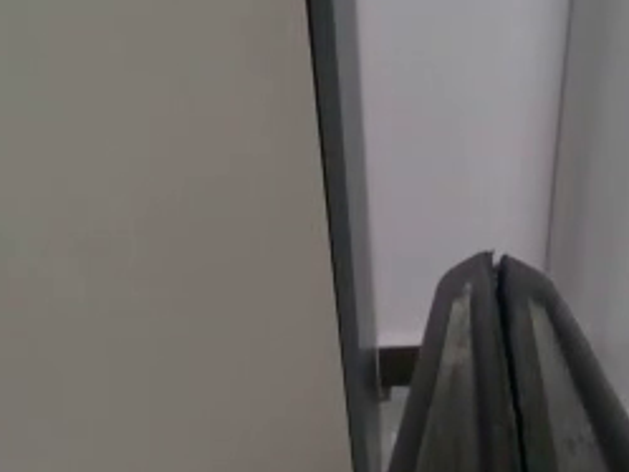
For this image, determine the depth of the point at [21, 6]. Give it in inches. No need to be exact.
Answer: about 13 in
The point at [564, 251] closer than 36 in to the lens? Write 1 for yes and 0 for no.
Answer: 1
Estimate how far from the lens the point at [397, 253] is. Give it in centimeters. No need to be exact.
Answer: about 67 cm
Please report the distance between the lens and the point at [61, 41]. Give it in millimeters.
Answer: about 333 mm
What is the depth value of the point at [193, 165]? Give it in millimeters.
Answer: about 361 mm
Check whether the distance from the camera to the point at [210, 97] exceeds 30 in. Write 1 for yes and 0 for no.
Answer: 0
